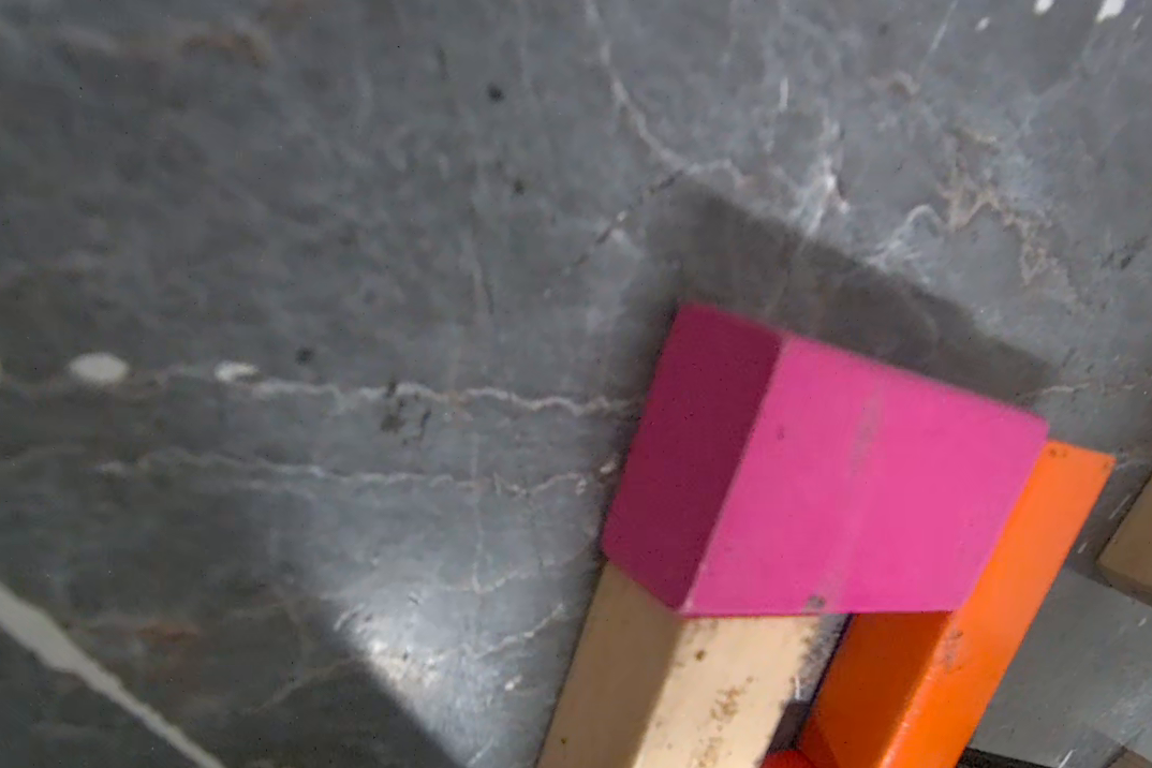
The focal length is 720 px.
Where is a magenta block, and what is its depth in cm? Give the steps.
Pixel: (822, 481)
Edges: (781, 615), (865, 358)
Size in pixels = √((865 − 781)² + (615 − 358)²) = 270 px
Real size ≈ 2.7 cm
Depth = focal length × real size / size in pixels = 720 × 2.7 / 270 = 7.2 cm
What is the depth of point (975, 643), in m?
0.113
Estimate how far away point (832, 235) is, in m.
0.085
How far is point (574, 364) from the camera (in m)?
0.074
